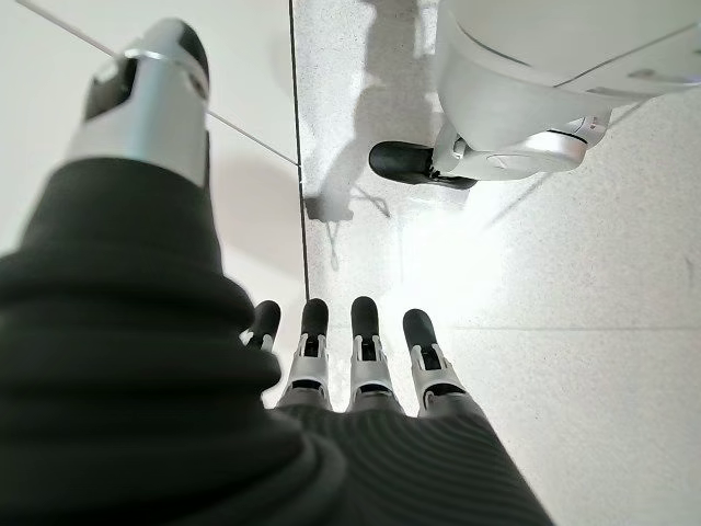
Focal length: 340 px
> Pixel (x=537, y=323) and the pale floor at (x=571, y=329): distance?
The distance is about 5.3 cm.
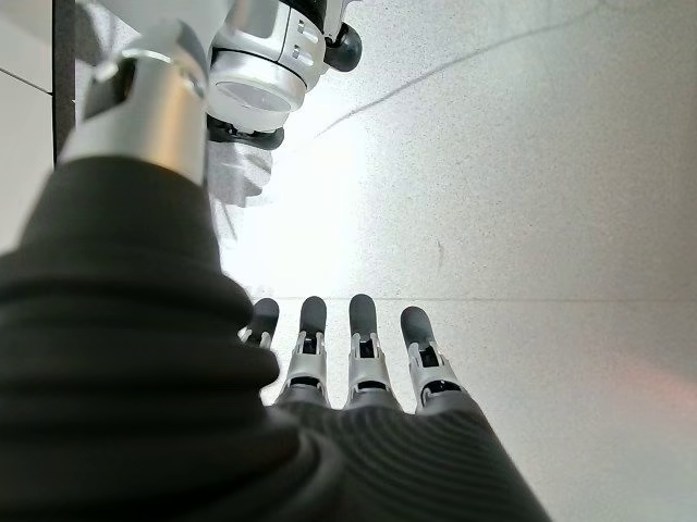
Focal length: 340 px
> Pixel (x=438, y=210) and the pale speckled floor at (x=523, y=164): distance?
The distance is about 18.8 cm.
